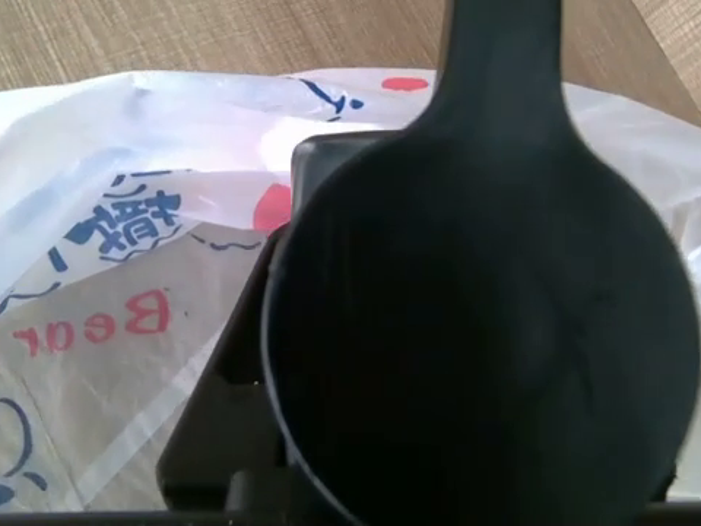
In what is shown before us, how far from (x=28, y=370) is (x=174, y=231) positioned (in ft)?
0.228

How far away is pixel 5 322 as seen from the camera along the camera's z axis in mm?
163

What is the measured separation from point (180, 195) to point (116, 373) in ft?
0.224

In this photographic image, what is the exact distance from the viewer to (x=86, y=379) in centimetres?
16.7

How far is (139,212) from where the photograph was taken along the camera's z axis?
0.166 m

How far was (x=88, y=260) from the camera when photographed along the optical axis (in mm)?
168

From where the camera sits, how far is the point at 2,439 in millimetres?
157

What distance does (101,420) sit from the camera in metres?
0.165

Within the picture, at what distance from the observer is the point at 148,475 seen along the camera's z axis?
16.5cm

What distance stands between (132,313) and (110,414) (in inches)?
1.42

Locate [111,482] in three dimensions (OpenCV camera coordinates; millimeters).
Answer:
(-83, 76, 162)

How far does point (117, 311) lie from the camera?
0.565ft

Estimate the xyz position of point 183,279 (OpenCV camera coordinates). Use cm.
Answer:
(-6.3, 0.6, 17.9)

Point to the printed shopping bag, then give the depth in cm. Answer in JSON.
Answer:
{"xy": [31, 306], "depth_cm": 16.6}

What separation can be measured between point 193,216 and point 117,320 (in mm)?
47
